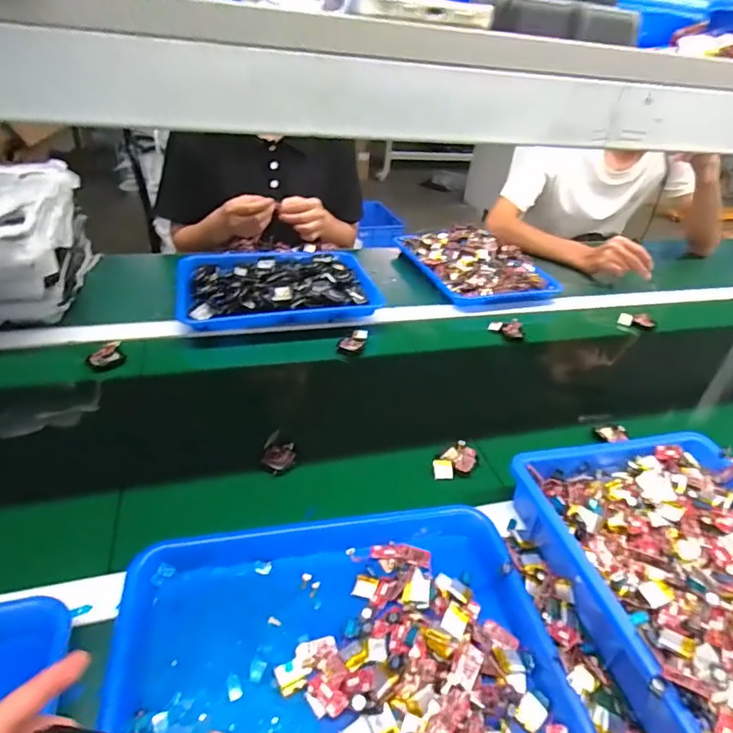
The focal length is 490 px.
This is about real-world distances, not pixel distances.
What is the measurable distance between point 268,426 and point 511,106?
1.162 metres

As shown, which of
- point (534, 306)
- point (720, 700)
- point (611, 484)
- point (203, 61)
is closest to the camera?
point (203, 61)

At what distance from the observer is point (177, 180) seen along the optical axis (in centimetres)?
97.5

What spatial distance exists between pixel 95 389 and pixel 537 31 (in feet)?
2.498

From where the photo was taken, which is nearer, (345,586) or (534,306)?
(345,586)

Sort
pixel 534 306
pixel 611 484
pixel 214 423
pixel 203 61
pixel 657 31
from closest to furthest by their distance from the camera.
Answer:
pixel 203 61, pixel 657 31, pixel 611 484, pixel 534 306, pixel 214 423

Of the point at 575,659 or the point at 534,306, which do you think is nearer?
the point at 575,659

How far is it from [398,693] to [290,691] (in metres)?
0.080

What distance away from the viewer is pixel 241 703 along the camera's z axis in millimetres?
350

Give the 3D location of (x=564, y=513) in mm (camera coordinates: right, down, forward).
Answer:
(187, 139, 461)

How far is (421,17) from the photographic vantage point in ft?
0.844

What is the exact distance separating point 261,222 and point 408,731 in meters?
0.788

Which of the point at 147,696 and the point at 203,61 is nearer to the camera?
the point at 203,61

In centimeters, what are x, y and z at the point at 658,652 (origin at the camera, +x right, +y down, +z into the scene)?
(20.7, 20.3, 34.6)

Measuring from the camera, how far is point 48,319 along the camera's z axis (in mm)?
708

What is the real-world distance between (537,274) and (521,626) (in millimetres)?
700

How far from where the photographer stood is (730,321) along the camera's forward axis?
3.665ft

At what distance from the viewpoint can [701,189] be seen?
1073mm

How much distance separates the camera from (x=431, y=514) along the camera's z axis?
476 mm

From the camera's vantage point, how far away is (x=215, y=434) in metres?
1.264

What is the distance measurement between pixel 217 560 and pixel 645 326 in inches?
31.66

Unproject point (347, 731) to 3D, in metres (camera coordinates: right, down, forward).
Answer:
(-0.013, 0.254, 0.340)

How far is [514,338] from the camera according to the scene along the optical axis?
2.694 feet
